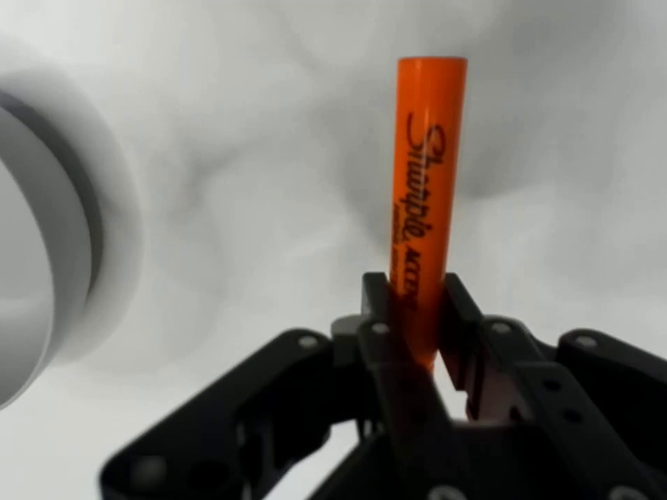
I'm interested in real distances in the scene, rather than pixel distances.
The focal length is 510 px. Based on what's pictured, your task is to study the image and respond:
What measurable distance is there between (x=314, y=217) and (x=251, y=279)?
50mm

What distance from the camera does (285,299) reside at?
0.272 metres

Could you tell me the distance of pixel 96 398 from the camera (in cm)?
31.8

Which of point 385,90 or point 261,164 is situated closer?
point 385,90

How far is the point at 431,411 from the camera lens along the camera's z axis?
0.090 metres

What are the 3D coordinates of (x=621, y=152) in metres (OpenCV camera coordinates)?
(0.121, -0.041, 0.220)

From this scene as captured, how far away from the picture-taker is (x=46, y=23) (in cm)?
24.5

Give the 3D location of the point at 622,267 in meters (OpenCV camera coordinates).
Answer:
(0.130, 0.008, 0.235)

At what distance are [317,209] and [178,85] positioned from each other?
0.090 metres

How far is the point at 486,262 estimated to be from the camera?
0.806 ft

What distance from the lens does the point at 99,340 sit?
303 mm

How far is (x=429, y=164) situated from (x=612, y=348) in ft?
0.205

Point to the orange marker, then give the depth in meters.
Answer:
[428, 174], 0.139 meters

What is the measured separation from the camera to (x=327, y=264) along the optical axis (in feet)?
0.856

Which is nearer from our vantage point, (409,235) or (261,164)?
(409,235)

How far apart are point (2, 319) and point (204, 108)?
0.182 metres

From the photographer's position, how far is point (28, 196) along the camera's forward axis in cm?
20.3

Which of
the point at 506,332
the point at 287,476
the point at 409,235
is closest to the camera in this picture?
the point at 506,332
